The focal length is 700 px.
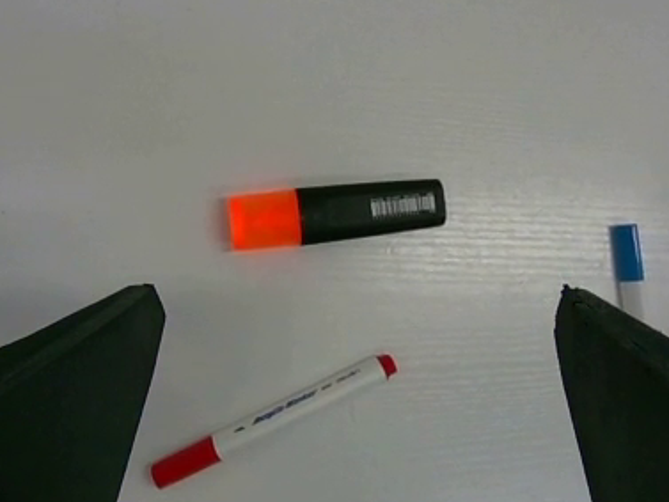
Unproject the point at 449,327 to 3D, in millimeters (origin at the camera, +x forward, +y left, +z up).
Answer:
(350, -58, -38)

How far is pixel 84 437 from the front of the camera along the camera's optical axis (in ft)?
0.383

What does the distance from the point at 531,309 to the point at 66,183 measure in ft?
0.771

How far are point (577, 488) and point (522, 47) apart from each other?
233 millimetres

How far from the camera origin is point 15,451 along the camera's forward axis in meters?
0.096

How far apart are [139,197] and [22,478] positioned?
245 mm

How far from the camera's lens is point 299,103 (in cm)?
34.2

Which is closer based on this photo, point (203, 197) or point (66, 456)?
point (66, 456)

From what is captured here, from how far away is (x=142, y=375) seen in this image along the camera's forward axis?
0.474 ft

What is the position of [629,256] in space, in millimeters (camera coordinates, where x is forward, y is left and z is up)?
(360, -157, -3)

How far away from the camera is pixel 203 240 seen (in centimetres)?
33.5

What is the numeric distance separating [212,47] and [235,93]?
0.025m

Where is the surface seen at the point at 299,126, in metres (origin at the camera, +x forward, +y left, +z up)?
(0.342, 0.017, 0.061)

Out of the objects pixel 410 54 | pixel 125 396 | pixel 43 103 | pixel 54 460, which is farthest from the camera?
pixel 410 54

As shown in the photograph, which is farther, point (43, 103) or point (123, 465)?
point (43, 103)

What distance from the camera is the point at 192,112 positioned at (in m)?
0.335

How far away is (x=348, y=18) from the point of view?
0.346 meters

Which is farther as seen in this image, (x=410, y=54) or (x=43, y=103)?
(x=410, y=54)

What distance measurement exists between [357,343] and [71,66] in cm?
18.8

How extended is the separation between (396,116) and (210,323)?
0.448ft

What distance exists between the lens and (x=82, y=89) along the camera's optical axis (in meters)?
0.329

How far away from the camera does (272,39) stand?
0.341 meters

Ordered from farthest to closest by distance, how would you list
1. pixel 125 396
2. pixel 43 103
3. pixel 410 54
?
pixel 410 54 → pixel 43 103 → pixel 125 396
